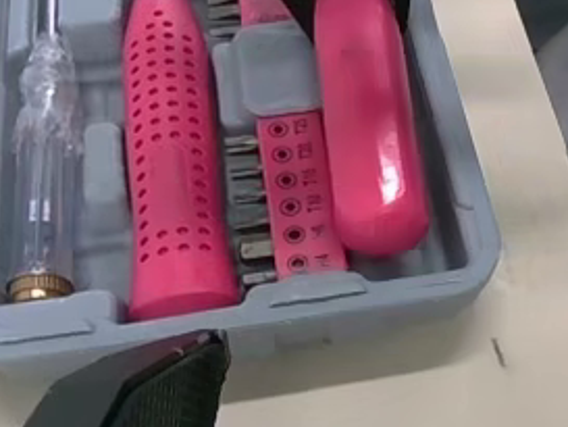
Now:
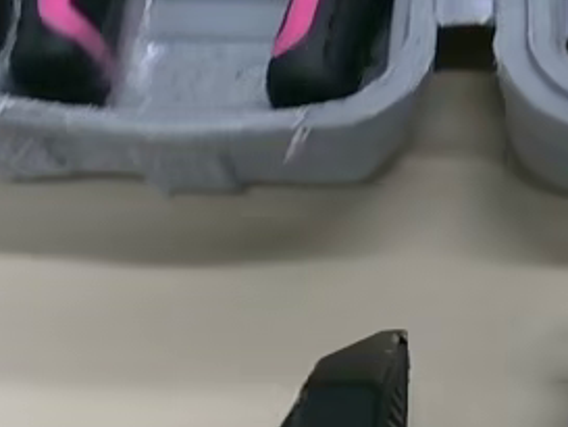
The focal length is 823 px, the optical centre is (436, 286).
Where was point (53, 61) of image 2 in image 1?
out of view
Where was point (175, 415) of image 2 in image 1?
out of view
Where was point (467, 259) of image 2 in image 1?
out of view
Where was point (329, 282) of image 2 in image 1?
out of view
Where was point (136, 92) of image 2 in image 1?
out of view
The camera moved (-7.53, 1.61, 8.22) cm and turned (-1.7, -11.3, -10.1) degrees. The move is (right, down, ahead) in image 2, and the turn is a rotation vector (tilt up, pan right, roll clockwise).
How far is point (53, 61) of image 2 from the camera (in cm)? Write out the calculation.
Same point in image 1: out of view, so can't triangulate
Depth: about 10.8 cm
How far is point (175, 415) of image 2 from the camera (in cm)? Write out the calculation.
Same point in image 1: out of view, so can't triangulate
Depth: about 10.5 cm
